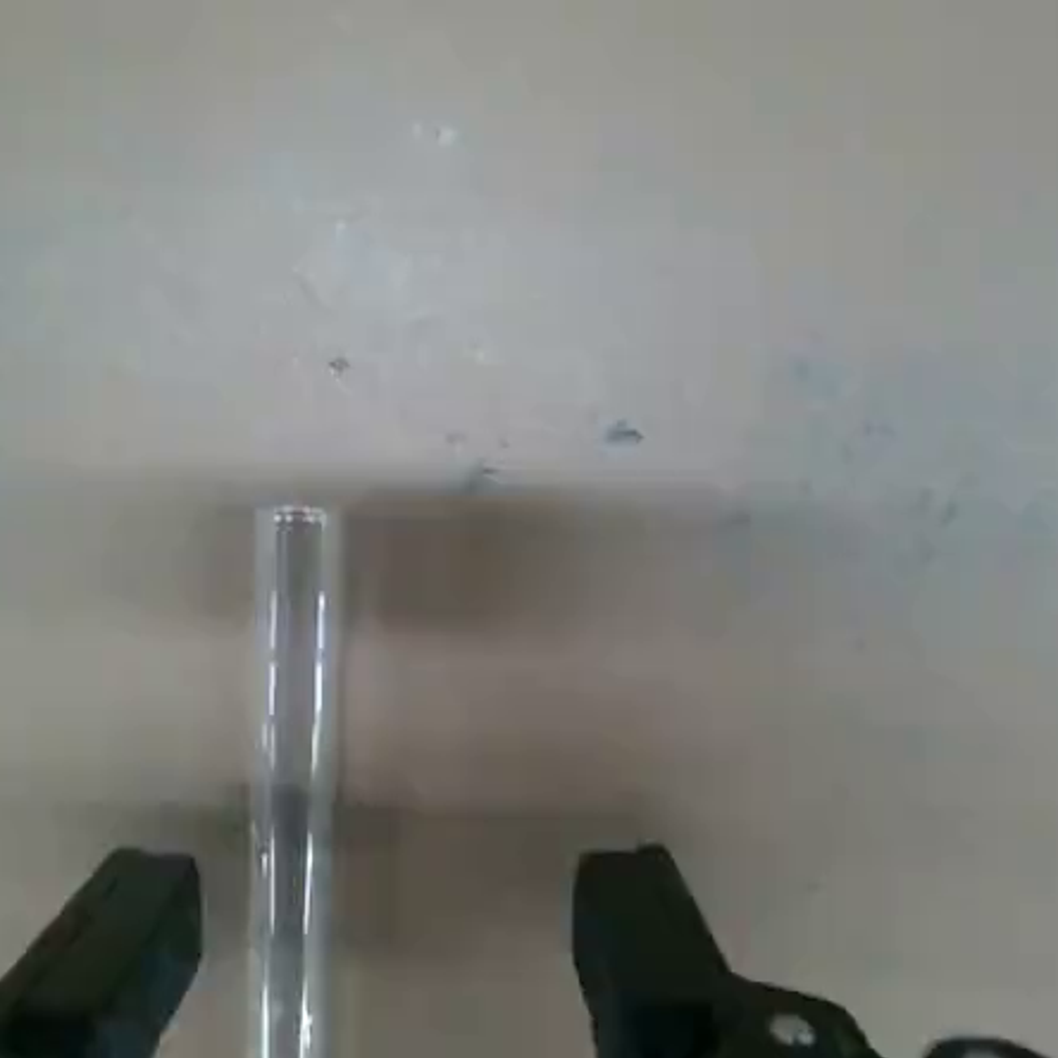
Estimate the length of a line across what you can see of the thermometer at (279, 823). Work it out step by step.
Actual size ~ 1.8 cm
Opposite edges: (250, 823), (331, 825)
Size in pixels = sqrt((331 - 250)**2 + (825 - 823)**2) = 81 px
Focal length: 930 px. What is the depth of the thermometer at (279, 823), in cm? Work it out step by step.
Depth = focal length * actual size / size in pixels = 930 * 1.8 / 81 = 20.7 cm
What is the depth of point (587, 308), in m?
0.192
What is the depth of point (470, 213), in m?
0.188
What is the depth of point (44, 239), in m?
0.188
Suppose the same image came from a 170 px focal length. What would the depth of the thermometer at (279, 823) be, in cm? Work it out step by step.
Depth = focal length * actual size / size in pixels = 170 * 1.8 / 81 = 3.8 cm
